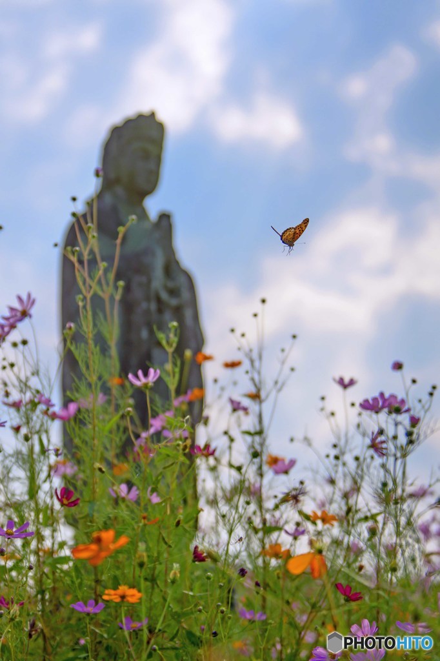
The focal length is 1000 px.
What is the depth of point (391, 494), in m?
1.400
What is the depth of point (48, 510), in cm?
148.9
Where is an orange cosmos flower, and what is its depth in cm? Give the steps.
Pixel: (99, 547)
Opposite edges: (74, 557), (126, 535)
Size in pixels = sqrt((126 - 74)^2 + (557 - 535)^2) = 56 px
Physical size ≈ 5.8 cm
Depth = focal length * physical size / size in pixels = 1000 * 5.8 / 56 = 103.6 cm
